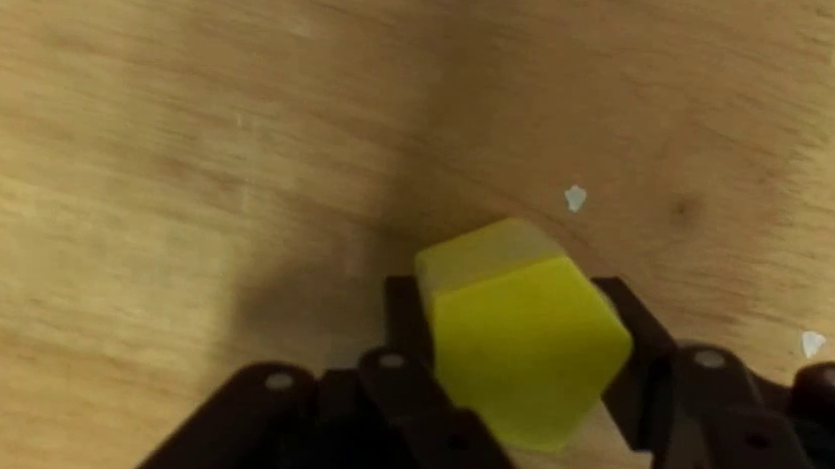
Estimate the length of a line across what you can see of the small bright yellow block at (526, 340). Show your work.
Actual size ≈ 4.8 cm
Opposite edges: (421, 250), (598, 402)
Apparent size = sqrt((598 - 421)^2 + (402 - 250)^2) = 233 px
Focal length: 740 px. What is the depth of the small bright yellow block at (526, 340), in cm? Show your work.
Distance = focal length * actual size / apparent size = 740 * 4.8 / 233 = 15.2 cm
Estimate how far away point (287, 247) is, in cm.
16.6
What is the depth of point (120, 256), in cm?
16.5
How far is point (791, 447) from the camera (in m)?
0.096
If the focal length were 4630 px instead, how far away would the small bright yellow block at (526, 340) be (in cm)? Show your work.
Distance = focal length * actual size / apparent size = 4630 * 4.8 / 233 = 95.4 cm
